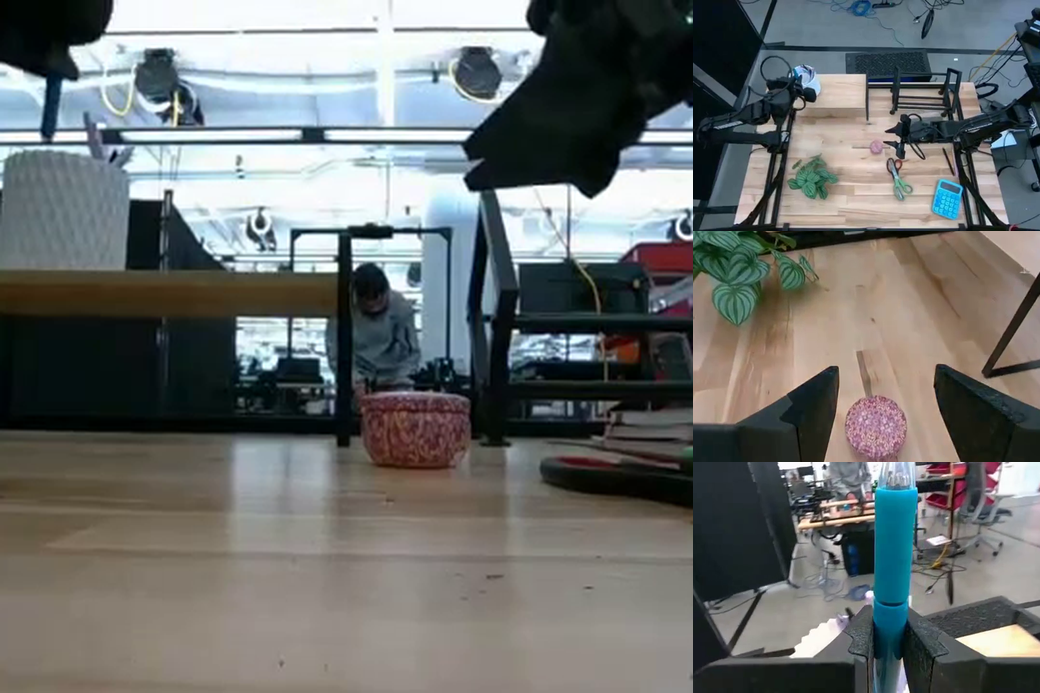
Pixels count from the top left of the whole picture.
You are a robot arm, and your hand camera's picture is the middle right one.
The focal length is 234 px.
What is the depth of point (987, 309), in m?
0.389
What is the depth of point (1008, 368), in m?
0.308
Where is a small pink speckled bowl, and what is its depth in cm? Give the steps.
Pixel: (876, 426)
Edges: (847, 413), (904, 441)
Apparent span = sqrt((904 - 847)^2 + (441 - 413)^2) = 64 px
True span: about 6.1 cm
Depth = focal length * true span / apparent span = 234 * 6.1 / 64 = 22.3 cm
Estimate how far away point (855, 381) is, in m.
0.308
